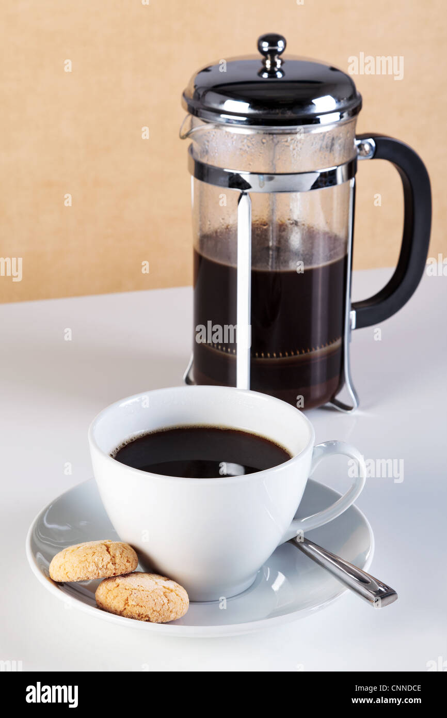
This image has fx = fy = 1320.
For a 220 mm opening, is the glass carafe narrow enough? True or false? True.
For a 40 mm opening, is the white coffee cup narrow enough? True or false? False.
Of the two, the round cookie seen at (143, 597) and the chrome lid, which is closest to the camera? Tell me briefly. The nearer one is the round cookie.
